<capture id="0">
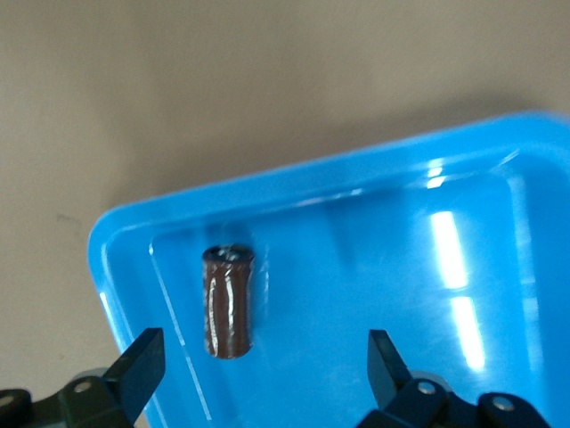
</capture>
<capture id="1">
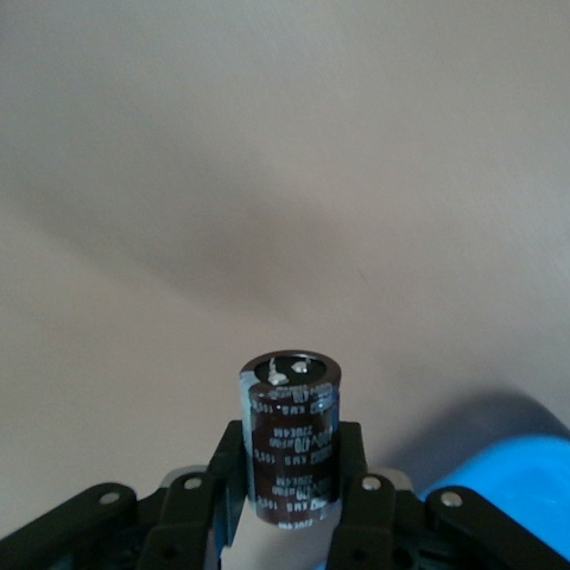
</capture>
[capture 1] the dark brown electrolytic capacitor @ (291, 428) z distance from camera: 127 mm
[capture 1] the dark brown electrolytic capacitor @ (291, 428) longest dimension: 53 mm
